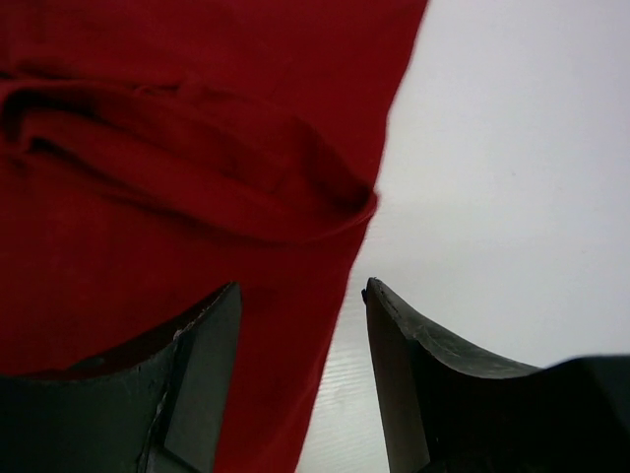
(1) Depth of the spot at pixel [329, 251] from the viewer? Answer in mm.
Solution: 222 mm
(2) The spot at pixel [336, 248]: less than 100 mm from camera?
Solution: no
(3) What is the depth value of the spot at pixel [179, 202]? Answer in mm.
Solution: 185 mm
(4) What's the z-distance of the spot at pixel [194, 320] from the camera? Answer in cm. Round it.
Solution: 10 cm
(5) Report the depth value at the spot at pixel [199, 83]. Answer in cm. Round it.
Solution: 20 cm
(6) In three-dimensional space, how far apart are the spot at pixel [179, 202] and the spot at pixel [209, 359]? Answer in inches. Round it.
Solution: 4 in
